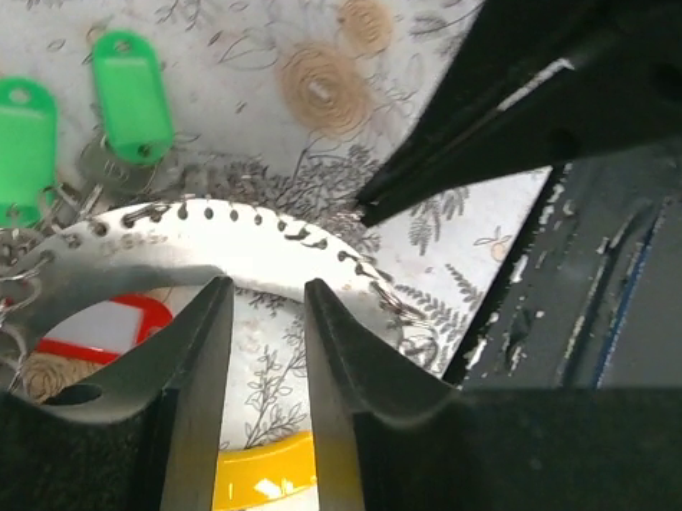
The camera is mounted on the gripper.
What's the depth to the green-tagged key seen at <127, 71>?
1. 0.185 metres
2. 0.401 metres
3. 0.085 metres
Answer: 1. 0.185 metres
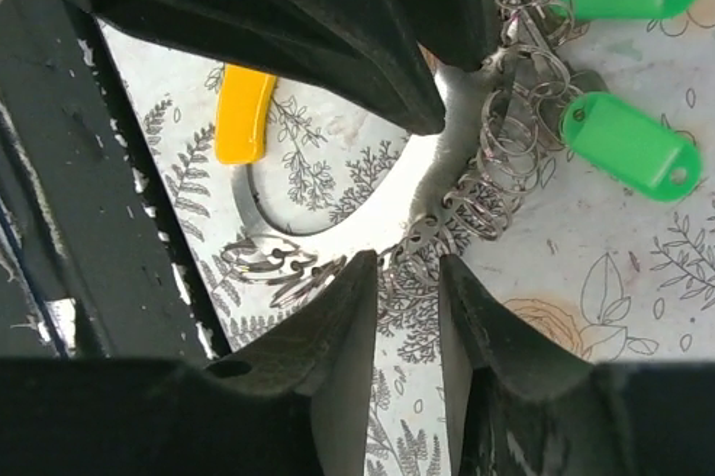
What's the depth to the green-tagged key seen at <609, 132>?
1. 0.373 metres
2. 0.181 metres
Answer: 2. 0.181 metres
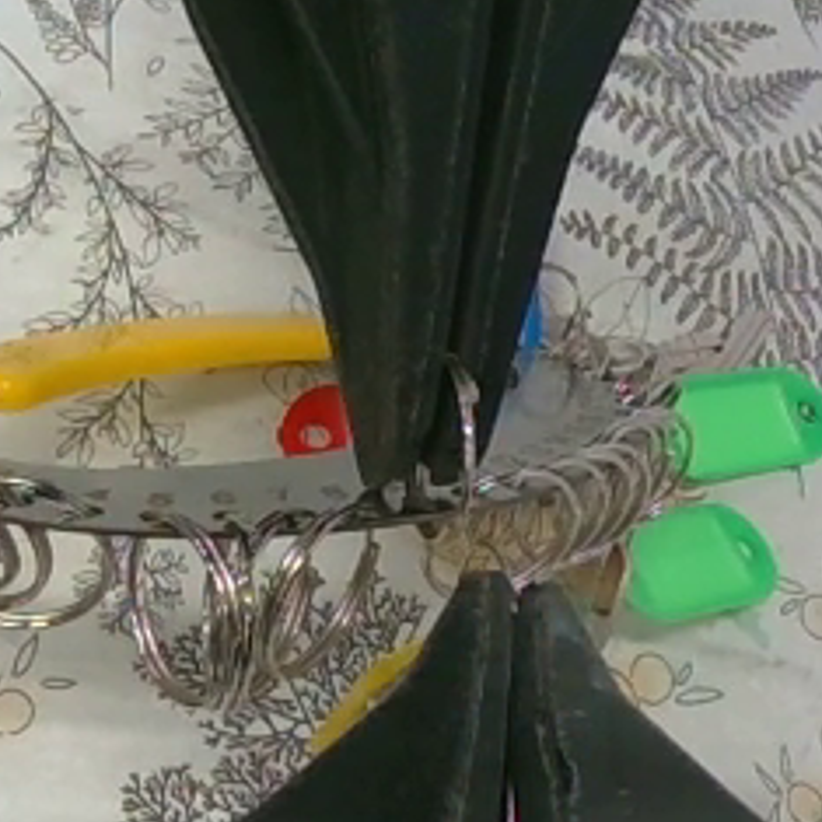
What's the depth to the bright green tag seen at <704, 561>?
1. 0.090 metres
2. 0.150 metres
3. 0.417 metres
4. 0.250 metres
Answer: 4. 0.250 metres
